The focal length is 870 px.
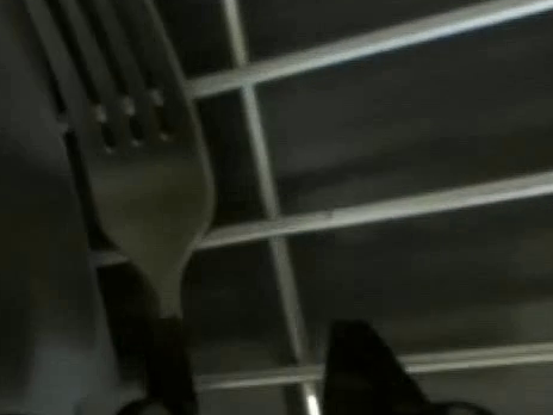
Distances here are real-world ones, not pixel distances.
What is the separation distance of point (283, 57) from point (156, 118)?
1.08 inches

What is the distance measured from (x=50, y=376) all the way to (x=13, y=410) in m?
0.014

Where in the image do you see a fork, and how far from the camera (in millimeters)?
(154, 191), 180 millimeters

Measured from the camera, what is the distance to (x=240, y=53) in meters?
0.182

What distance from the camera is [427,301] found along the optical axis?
7.55 inches

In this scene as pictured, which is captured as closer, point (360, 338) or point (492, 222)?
point (360, 338)

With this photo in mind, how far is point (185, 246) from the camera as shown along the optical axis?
0.180 metres

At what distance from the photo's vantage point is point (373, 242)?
191 mm

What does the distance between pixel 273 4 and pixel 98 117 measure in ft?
0.136

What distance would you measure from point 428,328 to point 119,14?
91 millimetres

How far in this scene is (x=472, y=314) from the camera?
0.627ft

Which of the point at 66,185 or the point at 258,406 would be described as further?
the point at 258,406

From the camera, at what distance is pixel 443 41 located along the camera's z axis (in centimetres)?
18.1

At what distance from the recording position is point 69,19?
6.90 inches

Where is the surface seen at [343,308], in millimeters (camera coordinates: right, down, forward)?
(14, 22, 195)

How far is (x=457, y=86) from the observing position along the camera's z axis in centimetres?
18.3

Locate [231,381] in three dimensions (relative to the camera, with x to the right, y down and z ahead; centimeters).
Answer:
(-1.0, 4.0, 20.0)
